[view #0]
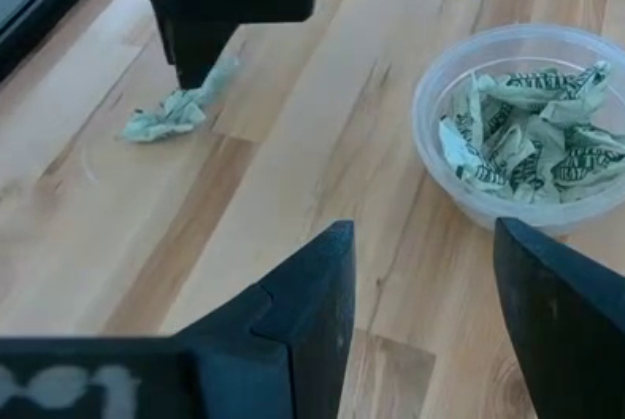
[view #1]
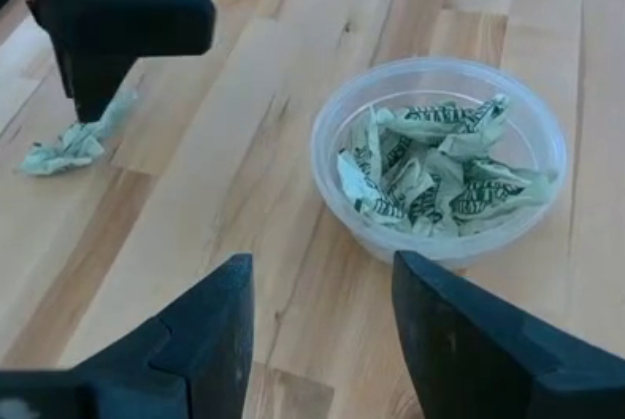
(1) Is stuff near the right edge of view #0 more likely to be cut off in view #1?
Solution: no
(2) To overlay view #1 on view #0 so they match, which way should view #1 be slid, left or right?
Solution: right
